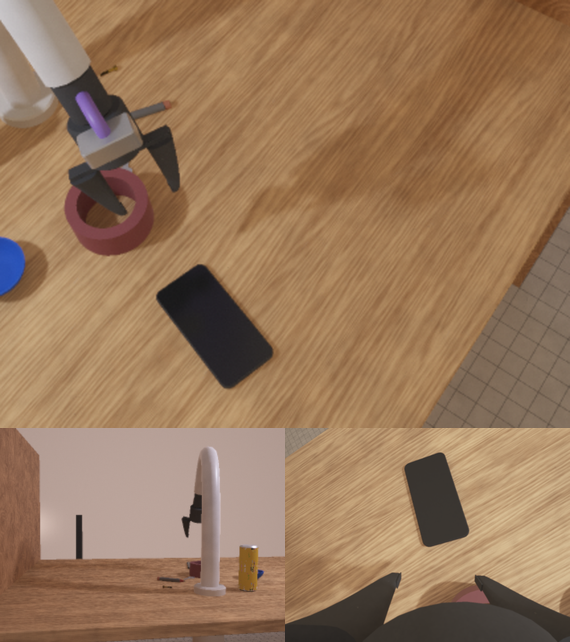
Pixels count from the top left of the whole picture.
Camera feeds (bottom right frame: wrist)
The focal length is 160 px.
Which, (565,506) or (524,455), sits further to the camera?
(524,455)

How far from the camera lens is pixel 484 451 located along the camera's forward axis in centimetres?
27.8

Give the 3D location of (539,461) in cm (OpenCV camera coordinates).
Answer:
(17.9, -11.8, 25.8)

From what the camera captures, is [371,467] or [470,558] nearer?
[470,558]

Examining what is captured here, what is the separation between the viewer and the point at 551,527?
0.238m

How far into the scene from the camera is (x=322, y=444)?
34.6 centimetres

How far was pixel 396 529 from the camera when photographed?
0.917 ft

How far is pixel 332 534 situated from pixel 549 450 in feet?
1.301

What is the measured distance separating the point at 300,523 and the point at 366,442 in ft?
0.677

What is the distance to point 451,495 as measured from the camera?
0.265 m

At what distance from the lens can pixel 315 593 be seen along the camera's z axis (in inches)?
11.18

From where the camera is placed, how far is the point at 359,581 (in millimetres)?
274

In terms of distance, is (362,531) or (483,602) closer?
(483,602)

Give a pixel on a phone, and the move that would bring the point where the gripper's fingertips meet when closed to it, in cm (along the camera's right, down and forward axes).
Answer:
(435, 500), offset (0.5, -8.9, 14.0)

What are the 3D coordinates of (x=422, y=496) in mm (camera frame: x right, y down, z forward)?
(-9, -65, 274)

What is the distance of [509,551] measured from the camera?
24.1 centimetres

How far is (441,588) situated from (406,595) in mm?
58

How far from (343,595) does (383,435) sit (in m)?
0.308
